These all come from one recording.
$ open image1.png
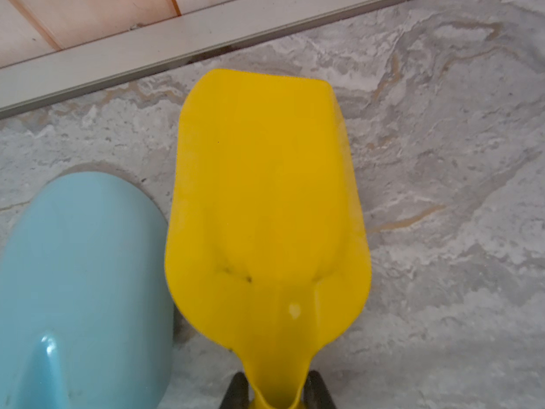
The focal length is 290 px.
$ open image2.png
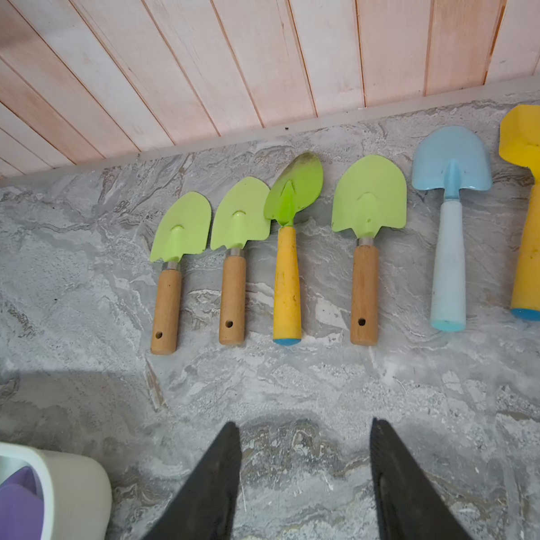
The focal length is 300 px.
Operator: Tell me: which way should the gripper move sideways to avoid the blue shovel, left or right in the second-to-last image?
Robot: Right.
